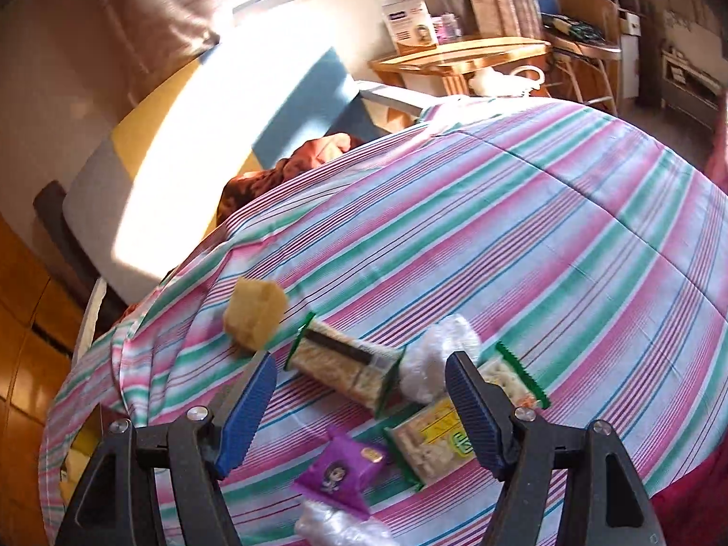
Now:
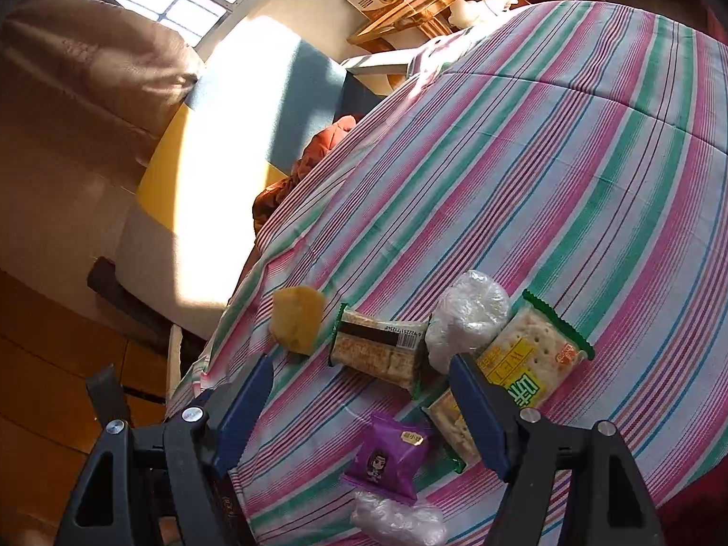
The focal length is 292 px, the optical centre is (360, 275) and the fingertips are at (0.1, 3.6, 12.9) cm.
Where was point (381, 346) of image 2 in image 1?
[351, 362]
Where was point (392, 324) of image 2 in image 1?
[365, 344]
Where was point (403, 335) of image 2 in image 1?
[377, 357]
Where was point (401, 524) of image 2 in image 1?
[358, 537]
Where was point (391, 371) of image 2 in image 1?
[357, 389]
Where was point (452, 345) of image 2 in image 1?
[428, 375]
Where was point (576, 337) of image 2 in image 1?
[535, 389]
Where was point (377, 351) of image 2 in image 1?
[346, 366]
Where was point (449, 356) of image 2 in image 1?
[422, 384]
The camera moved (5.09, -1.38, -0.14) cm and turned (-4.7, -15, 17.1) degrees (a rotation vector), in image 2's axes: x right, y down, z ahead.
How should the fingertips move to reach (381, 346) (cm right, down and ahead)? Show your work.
Same point in image 1: (351, 362)
Lens distortion: small
With the camera's turn undone = (351, 362) rotated by (4.7, 15, -17.1) degrees = (450, 327)
Disparity in x = 450 - 381 = 69 px
Pixels from centre = 450 - 360 = 90 px
Depth = (focal length * move right - pixels from centre * move ahead) / disparity = (292 * 5.09 - 90 * (-0.14)) / 69 = (1486.28 - (-12.6)) / 69 = 1498.88 / 69 = 21.7 cm
Right of the camera = (x - centre x) * depth / focal length = (381 - 360) * 21.7 / 292 = 1.6 cm
Down from the camera = (y - centre y) * depth / focal length = (346 - 275) * 21.7 / 292 = 5.3 cm
Offset = (right, down, depth) - fingertips = (1.6, 5.3, 21.7) - (0.1, 3.6, 12.9) = (1.5, 1.7, 8.8) cm
Between the fingers? no
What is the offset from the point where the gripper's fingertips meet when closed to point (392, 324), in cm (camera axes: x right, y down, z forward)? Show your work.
Same point in image 1: (365, 344)
Lens distortion: small
With the camera's turn undone = (365, 344) rotated by (4.7, 15, -17.1) degrees = (459, 306)
Disparity in x = 459 - 392 = 67 px
Pixels from centre = 459 - 360 = 99 px
Depth = (focal length * move right - pixels from centre * move ahead) / disparity = (292 * 5.09 - 99 * (-0.14)) / 67 = (1486.28 - (-13.86)) / 67 = 1500.14 / 67 = 22.4 cm
Right of the camera = (x - centre x) * depth / focal length = (392 - 360) * 22.4 / 292 = 2.5 cm
Down from the camera = (y - centre y) * depth / focal length = (324 - 275) * 22.4 / 292 = 3.8 cm
Offset = (right, down, depth) - fingertips = (2.5, 3.8, 22.4) - (0.1, 3.6, 12.9) = (2.4, 0.2, 9.5) cm
Between the fingers? no
